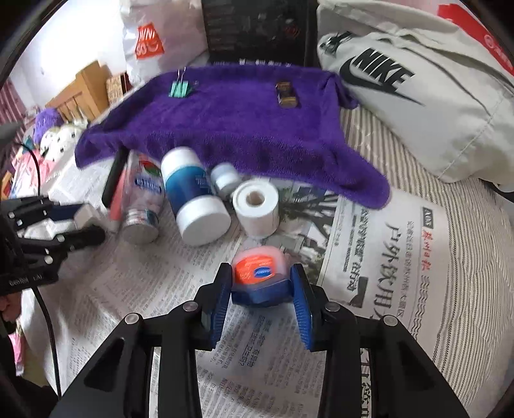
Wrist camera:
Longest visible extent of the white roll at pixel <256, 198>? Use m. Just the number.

0.041

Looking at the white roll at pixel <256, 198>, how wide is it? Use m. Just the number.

0.027

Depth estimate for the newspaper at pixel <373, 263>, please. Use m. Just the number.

0.126

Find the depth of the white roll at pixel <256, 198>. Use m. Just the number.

0.131

